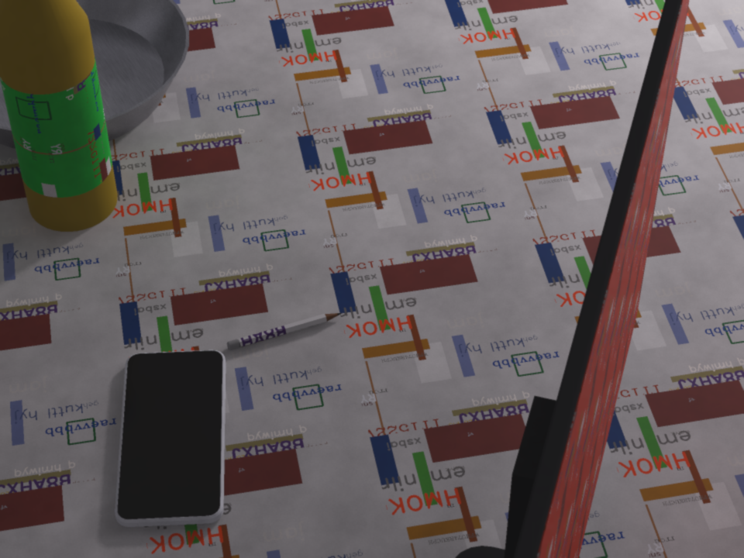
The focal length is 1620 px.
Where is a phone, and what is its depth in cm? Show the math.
Location: (172, 439)
Endpoints: (120, 437), (224, 439)
Span in pixels = √((224 - 120)² + (439 - 437)²) = 104 px
True span ≈ 7.7 cm
Distance from the camera = focal length × true span / span in pixels = 1620 × 7.7 / 104 = 119.9 cm
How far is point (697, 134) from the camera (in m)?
1.445
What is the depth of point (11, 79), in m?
1.254
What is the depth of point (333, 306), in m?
1.303
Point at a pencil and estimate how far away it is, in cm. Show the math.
Location: (280, 331)
Endpoints: (227, 346), (341, 313)
Span in pixels = √((341 - 227)² + (346 - 313)²) = 119 px
True span ≈ 9.5 cm
Distance from the camera = focal length × true span / span in pixels = 1620 × 9.5 / 119 = 129.3 cm
